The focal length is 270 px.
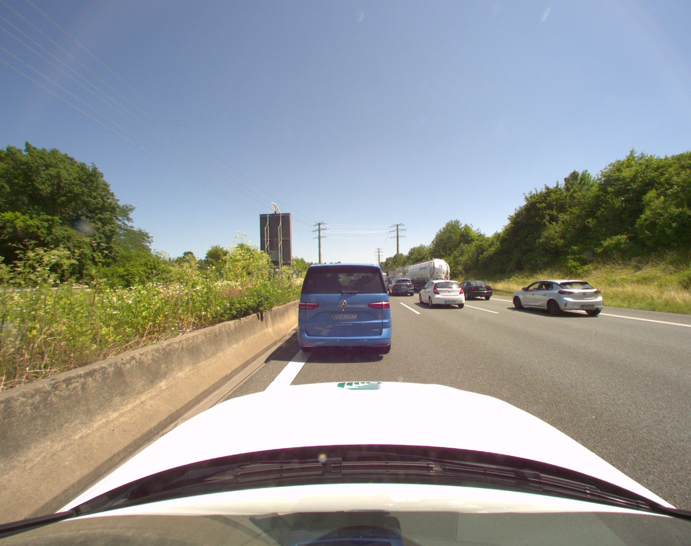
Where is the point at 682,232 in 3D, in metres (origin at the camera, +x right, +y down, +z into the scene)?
(22.66, -2.68, 17.60)

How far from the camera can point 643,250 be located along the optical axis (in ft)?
65.3

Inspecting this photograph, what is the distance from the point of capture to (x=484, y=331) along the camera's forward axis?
768cm

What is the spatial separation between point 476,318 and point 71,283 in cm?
1069

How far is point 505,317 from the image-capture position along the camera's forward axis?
10.3m

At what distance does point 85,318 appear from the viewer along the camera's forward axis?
10.7ft

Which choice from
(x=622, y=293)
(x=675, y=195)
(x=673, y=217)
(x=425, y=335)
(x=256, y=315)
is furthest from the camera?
(x=675, y=195)

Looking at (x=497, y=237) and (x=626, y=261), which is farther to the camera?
(x=497, y=237)

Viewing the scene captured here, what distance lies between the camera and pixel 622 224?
24.3 m

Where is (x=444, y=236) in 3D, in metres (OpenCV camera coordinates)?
(23.78, -8.65, 64.91)

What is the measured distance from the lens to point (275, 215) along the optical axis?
37.1 ft

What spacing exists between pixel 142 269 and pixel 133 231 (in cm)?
3492

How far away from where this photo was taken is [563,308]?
10271mm

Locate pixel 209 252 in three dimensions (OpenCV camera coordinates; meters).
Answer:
(-28.14, -4.20, 58.09)

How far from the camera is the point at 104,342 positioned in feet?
9.70

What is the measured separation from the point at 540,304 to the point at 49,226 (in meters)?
51.1

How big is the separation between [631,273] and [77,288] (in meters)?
27.9

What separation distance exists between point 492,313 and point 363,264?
29.2 ft

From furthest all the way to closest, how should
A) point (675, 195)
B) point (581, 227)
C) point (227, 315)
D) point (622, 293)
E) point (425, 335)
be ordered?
point (581, 227) > point (675, 195) > point (622, 293) > point (425, 335) > point (227, 315)

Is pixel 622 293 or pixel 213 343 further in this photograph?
pixel 622 293

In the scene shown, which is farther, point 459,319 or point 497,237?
point 497,237

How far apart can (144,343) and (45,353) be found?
963mm

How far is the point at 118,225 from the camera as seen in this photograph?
163ft
